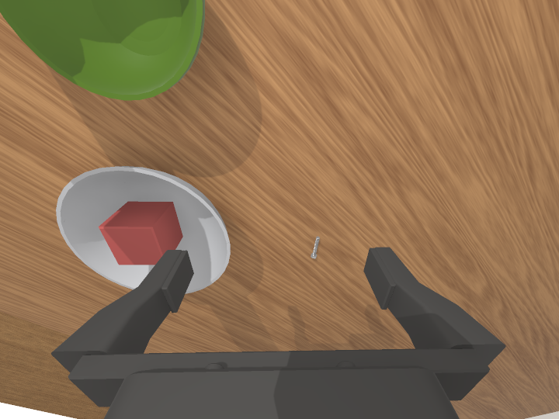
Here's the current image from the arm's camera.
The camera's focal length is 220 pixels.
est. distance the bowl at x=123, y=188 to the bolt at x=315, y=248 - 7.9 inches
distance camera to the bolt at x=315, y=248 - 9.8 inches
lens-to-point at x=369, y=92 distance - 6.7 inches
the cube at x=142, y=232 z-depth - 6.9 inches
